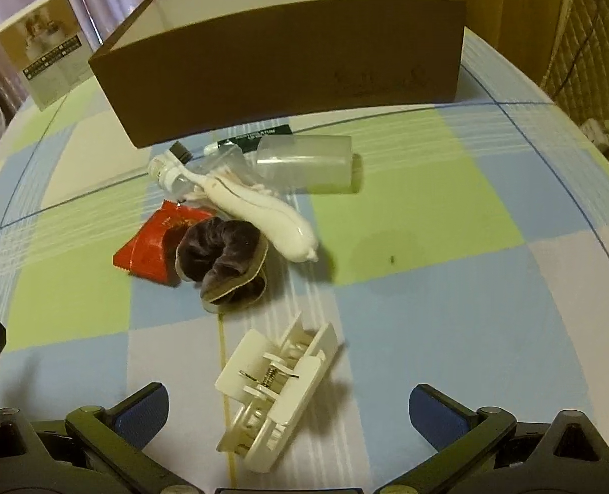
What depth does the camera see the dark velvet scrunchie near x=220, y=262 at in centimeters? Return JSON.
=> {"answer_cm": 21.4}
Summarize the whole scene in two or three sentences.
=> A gripper's two fingers reach in from the bottom edge over a checked cloth, with a cream claw clip between them. Beyond the clip are a dark scrunchie, a shiny red packet, a pale elongated item and a translucent cylinder. A large brown box stands behind them, with a smaller printed box at the upper left.
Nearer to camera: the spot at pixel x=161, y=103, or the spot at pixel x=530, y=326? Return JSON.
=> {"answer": "spot at pixel x=530, y=326"}
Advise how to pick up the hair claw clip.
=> Grip it gently across its sides.
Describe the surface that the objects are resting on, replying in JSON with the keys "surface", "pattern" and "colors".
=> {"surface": "cloth-covered table or similar flat surface", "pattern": "checked blocks with thin lines", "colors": ["blue", "green", "white"]}
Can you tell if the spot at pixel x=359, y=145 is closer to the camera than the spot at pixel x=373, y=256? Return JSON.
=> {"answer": false}
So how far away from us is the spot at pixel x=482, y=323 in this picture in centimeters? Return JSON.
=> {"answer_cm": 21.1}
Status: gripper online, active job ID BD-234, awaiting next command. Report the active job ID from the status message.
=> BD-234
